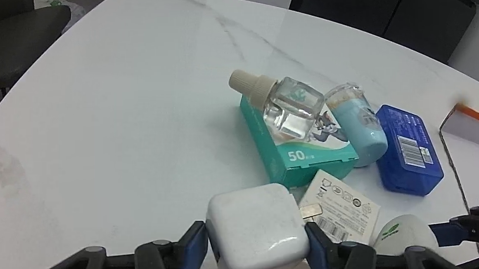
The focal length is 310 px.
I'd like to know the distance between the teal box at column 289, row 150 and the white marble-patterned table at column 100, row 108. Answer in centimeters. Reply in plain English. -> The estimated distance from the white marble-patterned table to the teal box is 17cm.
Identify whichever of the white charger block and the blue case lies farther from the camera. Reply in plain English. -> Checking the white charger block against the blue case, the farther from the camera turns out to be the blue case.
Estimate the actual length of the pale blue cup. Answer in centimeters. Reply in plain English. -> The maximum extent of the pale blue cup is roughly 8cm.
